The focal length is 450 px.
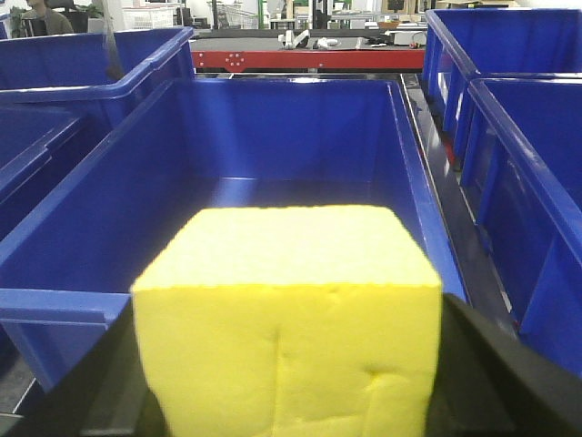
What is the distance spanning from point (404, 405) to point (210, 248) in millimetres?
47

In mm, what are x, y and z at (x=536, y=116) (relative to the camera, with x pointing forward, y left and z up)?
(662, -357, 126)

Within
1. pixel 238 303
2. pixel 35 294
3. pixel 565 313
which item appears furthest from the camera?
pixel 565 313

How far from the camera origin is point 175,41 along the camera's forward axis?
0.78m

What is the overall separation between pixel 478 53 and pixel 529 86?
435 millimetres

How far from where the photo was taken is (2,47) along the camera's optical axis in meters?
0.90

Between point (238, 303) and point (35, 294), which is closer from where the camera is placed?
point (238, 303)

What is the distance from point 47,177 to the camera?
0.52 meters

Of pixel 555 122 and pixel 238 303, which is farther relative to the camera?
pixel 555 122

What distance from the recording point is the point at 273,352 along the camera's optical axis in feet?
0.26

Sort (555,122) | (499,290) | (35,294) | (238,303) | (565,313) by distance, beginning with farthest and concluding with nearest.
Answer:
(555,122) → (499,290) → (565,313) → (35,294) → (238,303)

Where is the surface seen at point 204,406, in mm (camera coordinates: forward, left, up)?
(84, 16, -38)

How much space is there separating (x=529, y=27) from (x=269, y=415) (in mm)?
1147

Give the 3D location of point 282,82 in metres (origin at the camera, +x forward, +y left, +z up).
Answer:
(0.680, 0.014, 0.183)

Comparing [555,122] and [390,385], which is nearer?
[390,385]

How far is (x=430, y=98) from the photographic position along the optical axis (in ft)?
3.31

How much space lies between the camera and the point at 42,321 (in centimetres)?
32.0

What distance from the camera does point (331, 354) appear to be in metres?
0.08

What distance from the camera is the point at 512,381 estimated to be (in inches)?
2.89

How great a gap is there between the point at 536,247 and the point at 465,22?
73.4 cm

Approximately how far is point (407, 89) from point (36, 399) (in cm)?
91.6

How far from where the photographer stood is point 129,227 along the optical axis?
21.26 inches

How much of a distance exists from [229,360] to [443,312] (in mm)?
50
